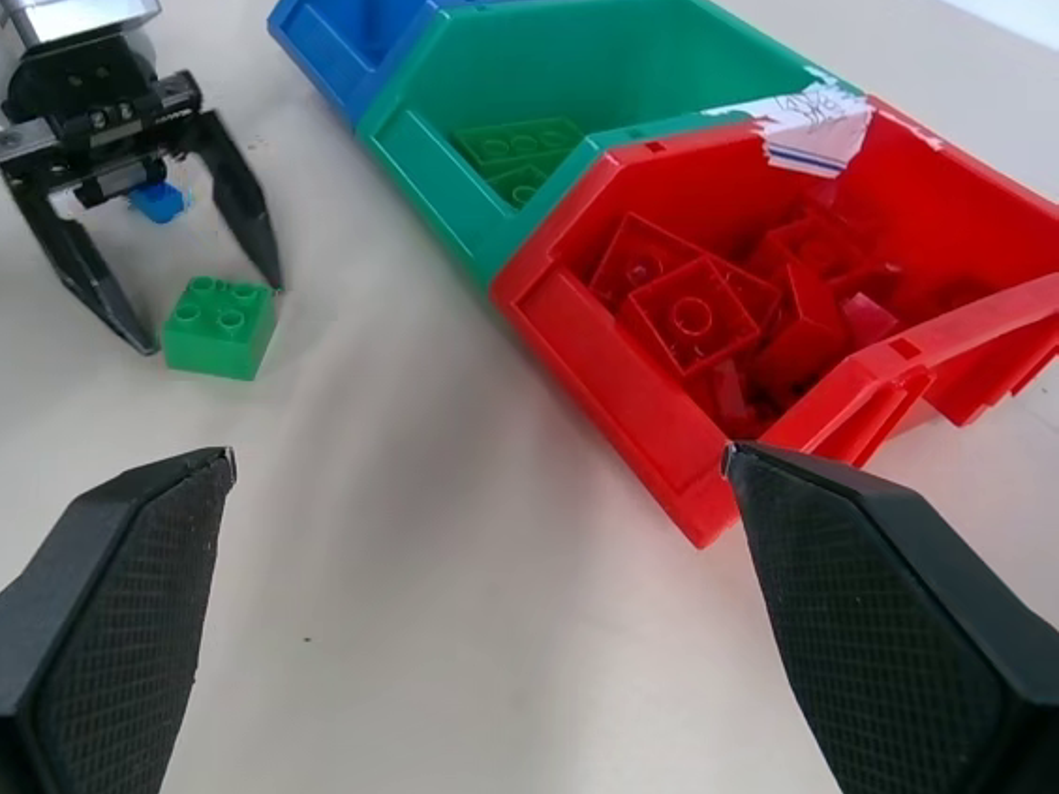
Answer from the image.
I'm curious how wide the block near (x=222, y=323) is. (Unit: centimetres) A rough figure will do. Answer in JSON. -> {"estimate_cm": 4}
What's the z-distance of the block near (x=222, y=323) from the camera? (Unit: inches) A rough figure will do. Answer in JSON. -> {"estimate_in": 10}
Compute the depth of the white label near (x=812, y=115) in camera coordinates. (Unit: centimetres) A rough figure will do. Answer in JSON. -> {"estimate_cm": 29}
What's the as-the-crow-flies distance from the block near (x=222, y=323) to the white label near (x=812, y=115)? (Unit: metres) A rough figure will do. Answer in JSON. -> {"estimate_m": 0.23}
